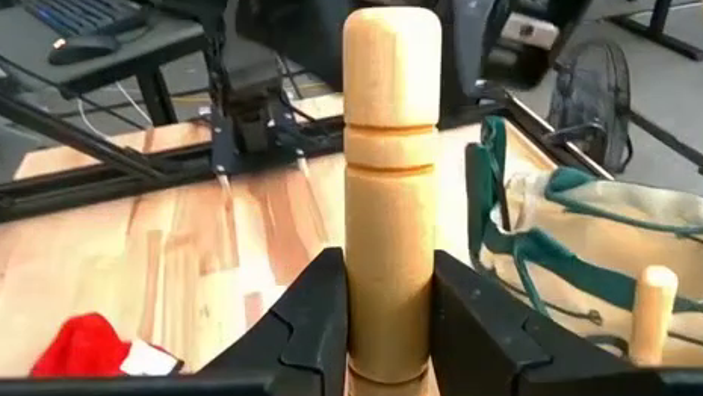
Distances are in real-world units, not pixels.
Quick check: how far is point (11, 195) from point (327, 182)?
Around 427 millimeters.
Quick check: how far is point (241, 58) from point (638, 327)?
Around 483 millimeters.
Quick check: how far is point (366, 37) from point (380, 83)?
Around 8 millimeters.
